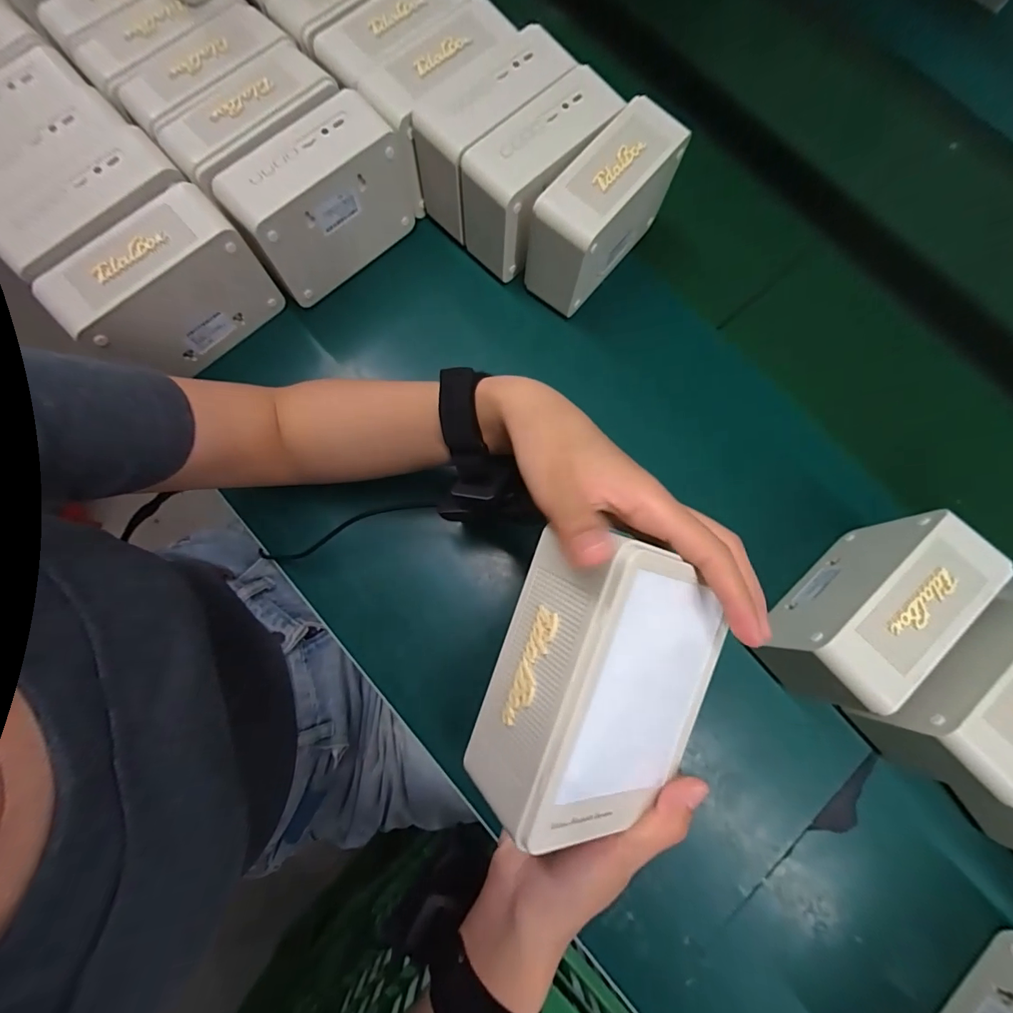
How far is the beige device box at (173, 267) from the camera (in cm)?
38.1
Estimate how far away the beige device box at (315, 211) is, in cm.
40.4
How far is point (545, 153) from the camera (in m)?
0.381
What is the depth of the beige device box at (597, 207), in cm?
40.9
